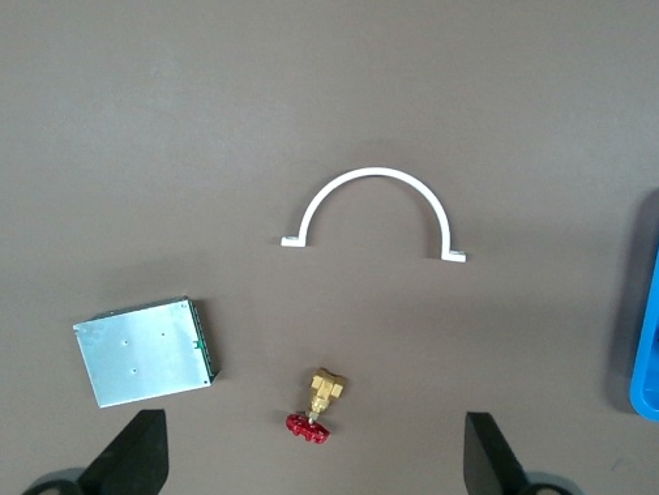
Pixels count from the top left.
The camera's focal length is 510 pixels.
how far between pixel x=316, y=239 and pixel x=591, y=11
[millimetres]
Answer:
378
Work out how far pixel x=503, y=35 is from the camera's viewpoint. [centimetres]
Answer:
52.4
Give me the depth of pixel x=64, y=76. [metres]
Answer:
0.549
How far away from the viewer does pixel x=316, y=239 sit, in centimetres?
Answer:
56.4
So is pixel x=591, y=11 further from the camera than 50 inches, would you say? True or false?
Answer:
false
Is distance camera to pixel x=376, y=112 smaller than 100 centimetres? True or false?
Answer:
true
